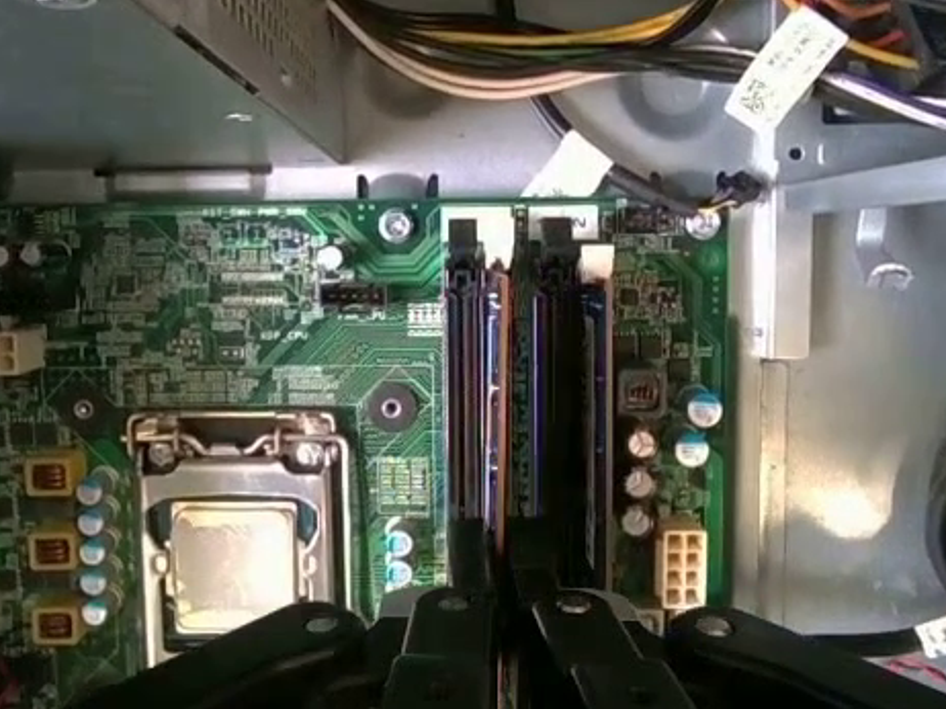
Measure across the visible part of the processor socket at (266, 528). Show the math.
True size ≈ 5.0 cm
Opposite edges: (140, 540), (346, 521)
Size in pixels = sqrt((346 - 140)^2 + (540 - 521)^2) = 207 px
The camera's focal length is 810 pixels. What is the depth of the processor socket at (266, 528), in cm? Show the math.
Distance from the camera = focal length * true size / size in pixels = 810 * 5.0 / 207 = 19.6 cm
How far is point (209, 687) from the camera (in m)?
0.09
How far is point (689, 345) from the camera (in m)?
0.19
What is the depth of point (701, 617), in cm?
10.8
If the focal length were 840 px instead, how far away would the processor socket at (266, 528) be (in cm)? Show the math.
Distance from the camera = focal length * true size / size in pixels = 840 * 5.0 / 207 = 20.3 cm
